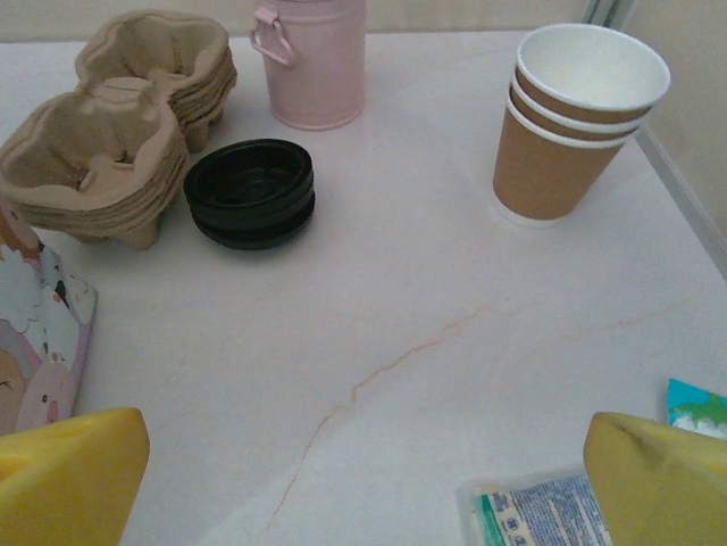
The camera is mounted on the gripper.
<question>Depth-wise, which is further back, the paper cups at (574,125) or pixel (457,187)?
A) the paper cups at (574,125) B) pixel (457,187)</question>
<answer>B</answer>
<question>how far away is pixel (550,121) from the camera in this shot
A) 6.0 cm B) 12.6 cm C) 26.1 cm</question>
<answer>C</answer>
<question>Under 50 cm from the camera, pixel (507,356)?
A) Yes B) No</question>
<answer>A</answer>
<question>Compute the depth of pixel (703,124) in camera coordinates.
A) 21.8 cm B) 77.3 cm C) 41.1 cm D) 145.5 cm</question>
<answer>C</answer>
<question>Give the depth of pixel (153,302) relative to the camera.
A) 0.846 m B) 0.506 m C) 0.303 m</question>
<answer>C</answer>
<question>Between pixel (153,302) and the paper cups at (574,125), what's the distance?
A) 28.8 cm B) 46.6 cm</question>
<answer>A</answer>
